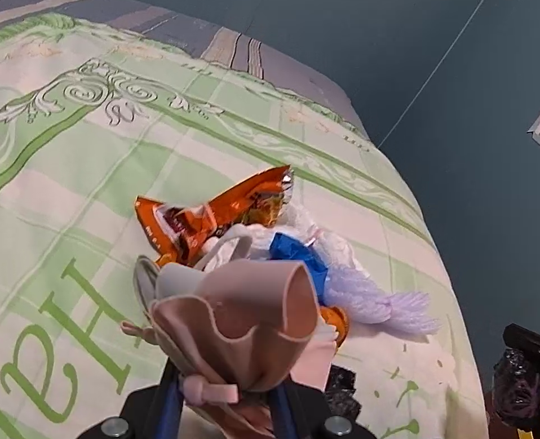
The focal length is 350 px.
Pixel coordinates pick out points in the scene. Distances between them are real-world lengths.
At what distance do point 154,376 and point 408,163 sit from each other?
148.8cm

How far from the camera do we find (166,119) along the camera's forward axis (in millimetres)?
443

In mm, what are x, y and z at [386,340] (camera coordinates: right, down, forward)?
(121, 117, 323)

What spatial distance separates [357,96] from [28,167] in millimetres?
1617

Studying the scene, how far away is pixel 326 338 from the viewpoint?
0.140 metres

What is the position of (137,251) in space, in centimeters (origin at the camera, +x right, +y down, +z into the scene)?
(-10.7, 2.4, 26.6)

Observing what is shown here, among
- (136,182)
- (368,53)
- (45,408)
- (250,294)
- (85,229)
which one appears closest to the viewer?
(250,294)

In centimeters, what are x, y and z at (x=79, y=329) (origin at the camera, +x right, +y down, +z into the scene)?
(-12.2, 6.8, 19.0)

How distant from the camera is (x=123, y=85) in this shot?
469mm

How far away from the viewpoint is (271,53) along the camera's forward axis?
1.354m

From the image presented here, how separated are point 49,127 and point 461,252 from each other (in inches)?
42.50

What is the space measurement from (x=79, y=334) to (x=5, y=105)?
322 millimetres

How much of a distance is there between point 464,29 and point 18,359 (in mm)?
1948

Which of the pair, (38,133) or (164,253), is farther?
(38,133)

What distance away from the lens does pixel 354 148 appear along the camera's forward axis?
26.37 inches

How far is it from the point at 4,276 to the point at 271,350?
0.208m

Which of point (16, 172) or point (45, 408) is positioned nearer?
point (45, 408)

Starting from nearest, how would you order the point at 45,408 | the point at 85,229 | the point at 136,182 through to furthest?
the point at 45,408, the point at 85,229, the point at 136,182

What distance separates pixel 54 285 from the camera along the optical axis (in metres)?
0.204

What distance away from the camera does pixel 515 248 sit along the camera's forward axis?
0.775 m

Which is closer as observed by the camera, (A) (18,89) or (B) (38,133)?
(B) (38,133)

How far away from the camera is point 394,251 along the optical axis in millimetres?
452

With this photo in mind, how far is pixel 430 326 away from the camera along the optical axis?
33.1cm
